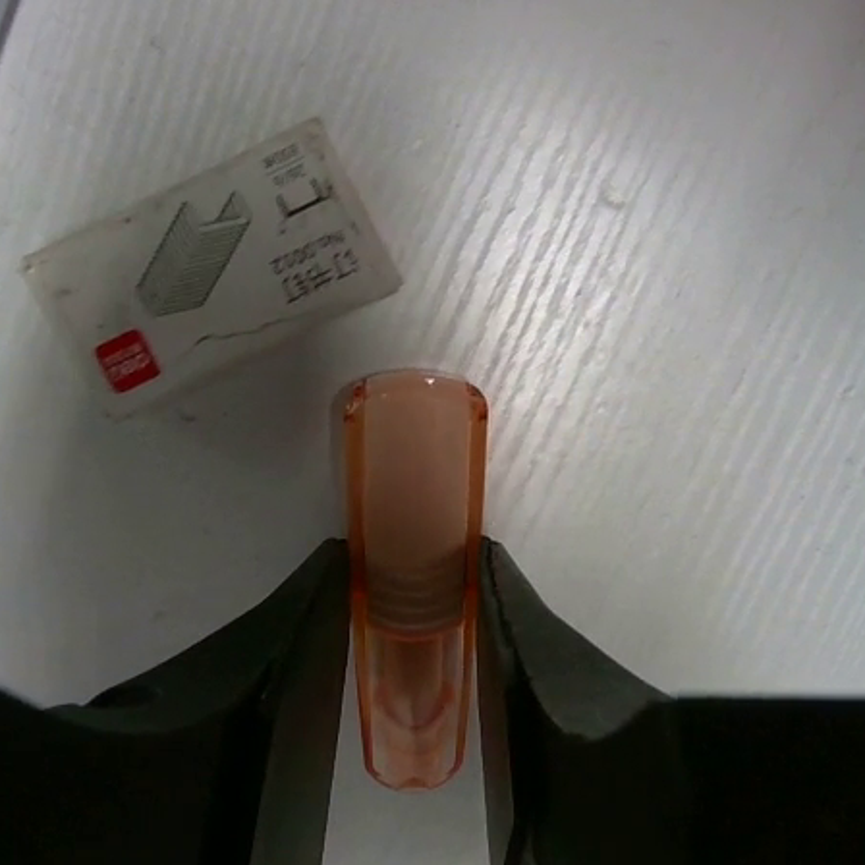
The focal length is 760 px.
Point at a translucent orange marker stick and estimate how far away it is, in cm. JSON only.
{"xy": [414, 425], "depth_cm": 13.5}
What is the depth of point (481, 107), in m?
0.135
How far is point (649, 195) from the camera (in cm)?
14.2
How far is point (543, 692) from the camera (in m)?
0.076
